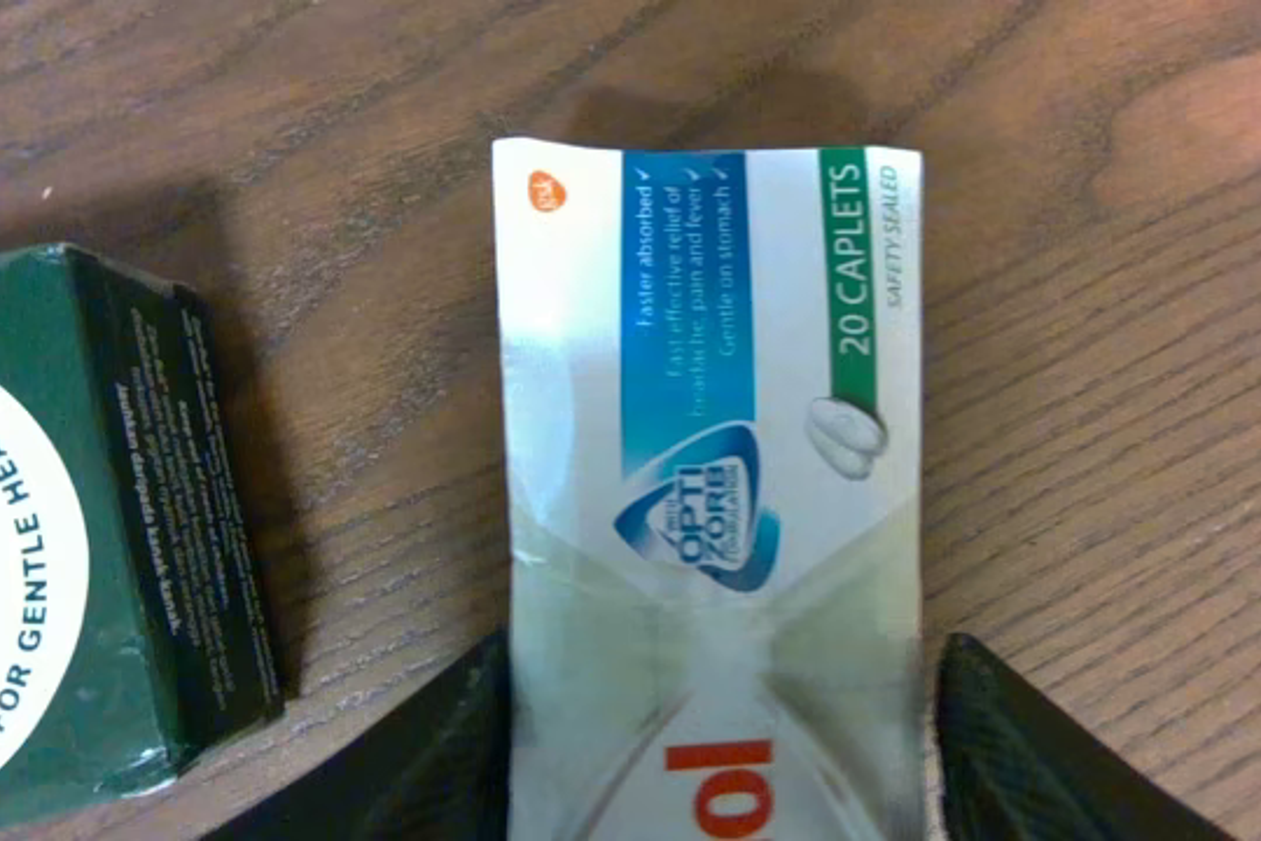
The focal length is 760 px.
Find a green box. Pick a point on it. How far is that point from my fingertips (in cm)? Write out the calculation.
Where the fingertips would meet: pixel (729, 695), depth: about 9.5 cm
Green box: pixel (134, 666), depth: about 8.2 cm
Ahead = object depth - fingertip depth = 8.2 - 9.5 = -1.3 cm
Right of the fingertips: about -6.5 cm
Down from the fingertips: about -0.7 cm
Total distance = sqrt(ahead^2 + right^2 + down^2) = sqrt((-1.3)^2 + (-6.5)^2 + (-0.7)^2) = 6.7 cm
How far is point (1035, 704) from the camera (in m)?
0.07
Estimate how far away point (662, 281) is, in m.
0.07
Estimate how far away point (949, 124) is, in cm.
11.9
